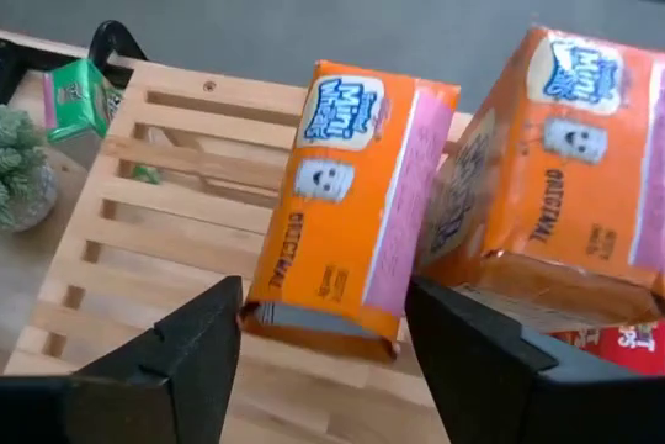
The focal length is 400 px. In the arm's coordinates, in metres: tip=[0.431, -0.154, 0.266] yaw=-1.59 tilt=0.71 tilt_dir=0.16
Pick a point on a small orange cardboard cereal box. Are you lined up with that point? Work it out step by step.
Small orange cardboard cereal box: at (351, 205)
Spot straight below the gripper: (329, 290)
Gap right in the picture: about 0.008 m
Gap up in the picture: about 0.016 m
Picture right, in the arm's axes = (cos(yaw), sin(yaw)) = (cos(-1.59), sin(-1.59)) = (-0.019, -1.000)
Picture up, in the arm's axes = (-sin(yaw), cos(yaw)) = (1.000, -0.019)
Move = gap right * picture right + gap up * picture up = 0.008 * (-0.019, -1.000) + 0.016 * (1.000, -0.019) = (0.016, -0.008) m
Target = tip + move = (0.431, -0.154) + (0.016, -0.008) = (0.447, -0.162) m
Length of the move = sqrt(0.016^2 + (-0.008)^2) = 0.018 m
Lined up (within 0.02 m)? 0.018 < 0.02, so yes
